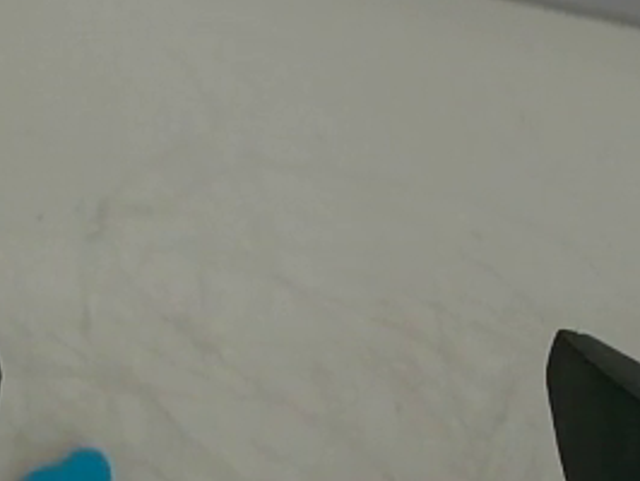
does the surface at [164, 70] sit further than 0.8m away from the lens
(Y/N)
N
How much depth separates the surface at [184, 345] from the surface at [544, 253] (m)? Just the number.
0.110
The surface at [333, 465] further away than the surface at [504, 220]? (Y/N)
N
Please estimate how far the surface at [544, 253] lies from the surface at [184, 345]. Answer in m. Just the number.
0.234
